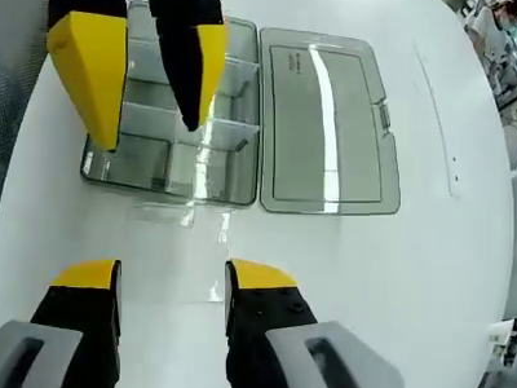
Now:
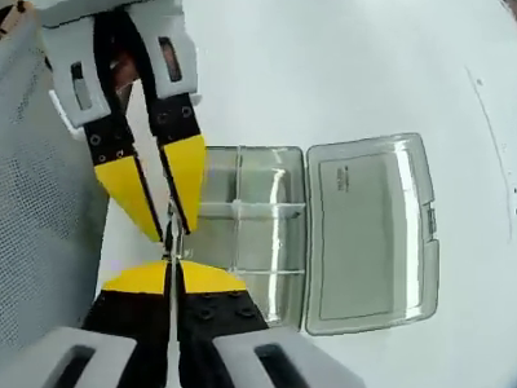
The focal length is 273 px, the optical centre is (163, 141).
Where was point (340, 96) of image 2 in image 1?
[291, 16]
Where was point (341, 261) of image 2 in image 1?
[295, 135]
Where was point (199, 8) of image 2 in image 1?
out of view
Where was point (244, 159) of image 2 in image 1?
hidden
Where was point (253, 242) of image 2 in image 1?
hidden
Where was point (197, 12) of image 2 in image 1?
out of view
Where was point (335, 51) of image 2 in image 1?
out of view
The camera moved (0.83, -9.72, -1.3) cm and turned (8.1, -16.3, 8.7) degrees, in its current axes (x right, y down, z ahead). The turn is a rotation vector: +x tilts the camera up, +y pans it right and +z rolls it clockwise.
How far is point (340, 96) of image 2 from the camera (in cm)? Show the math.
Match in image 1: (291, 16)
Lens distortion: too large to triangulate
Depth ≈ 27.9 cm
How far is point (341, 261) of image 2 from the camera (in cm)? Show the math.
Match in image 1: (295, 135)
Lens distortion: too large to triangulate
Depth ≈ 17.2 cm
